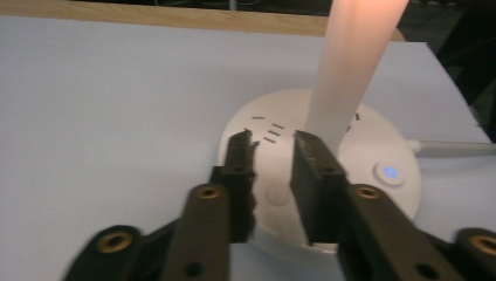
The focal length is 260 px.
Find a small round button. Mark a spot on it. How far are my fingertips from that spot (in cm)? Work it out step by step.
Where the fingertips would meet: pixel (267, 155), depth ~ 11.2 cm
Small round button: pixel (387, 172), depth ~ 13.9 cm
Forward = object depth - fingertip depth = 13.9 - 11.2 = 2.7 cm
Right of the fingertips ~ 6.8 cm
Down from the fingertips ~ 1.1 cm
Total distance = sqrt(forward**2 + right**2 + down**2) = sqrt(2.7**2 + 6.8**2 + 1.1**2) = 7.4 cm
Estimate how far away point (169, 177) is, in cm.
17.1
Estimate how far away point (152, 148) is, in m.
0.187
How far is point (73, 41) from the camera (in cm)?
27.5
